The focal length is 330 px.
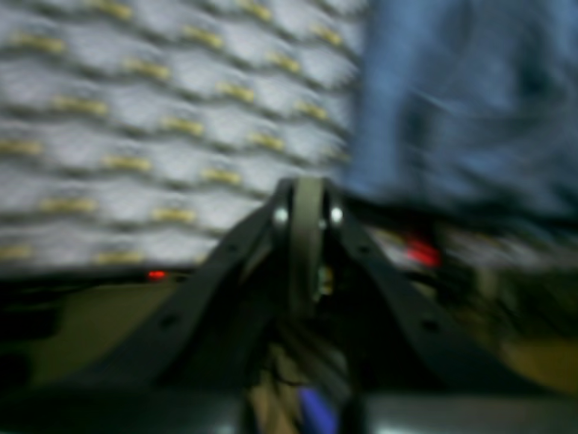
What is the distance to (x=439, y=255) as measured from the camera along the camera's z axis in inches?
7.75

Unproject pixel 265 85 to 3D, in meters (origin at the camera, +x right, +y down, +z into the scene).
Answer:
(-0.011, -0.063, 0.158)

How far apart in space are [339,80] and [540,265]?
0.193m

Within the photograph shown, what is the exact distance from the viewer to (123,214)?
13.9 centimetres

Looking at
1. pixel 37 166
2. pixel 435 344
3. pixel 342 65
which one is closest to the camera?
pixel 435 344

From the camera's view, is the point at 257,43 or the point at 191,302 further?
the point at 257,43

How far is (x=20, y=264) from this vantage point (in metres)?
0.127

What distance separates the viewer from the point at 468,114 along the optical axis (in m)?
0.167

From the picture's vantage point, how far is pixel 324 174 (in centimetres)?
17.1

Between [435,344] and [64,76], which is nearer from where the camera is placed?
[435,344]

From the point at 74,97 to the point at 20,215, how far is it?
0.166 ft

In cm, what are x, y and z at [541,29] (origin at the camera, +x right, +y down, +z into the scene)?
(13.0, -9.6, 16.3)

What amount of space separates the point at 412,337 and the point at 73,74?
0.501ft

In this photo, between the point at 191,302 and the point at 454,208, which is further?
the point at 454,208

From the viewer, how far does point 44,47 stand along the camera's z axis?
0.423 ft

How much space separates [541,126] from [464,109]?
55 mm

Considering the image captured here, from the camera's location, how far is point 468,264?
0.672 ft

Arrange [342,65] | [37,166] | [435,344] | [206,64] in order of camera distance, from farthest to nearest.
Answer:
1. [342,65]
2. [206,64]
3. [37,166]
4. [435,344]

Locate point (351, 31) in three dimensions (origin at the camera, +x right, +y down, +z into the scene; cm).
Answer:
(3.3, -9.8, 17.3)

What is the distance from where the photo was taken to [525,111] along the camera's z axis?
175 mm

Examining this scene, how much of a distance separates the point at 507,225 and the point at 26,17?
265 millimetres

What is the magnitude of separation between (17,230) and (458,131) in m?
0.202

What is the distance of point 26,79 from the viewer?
0.127 m
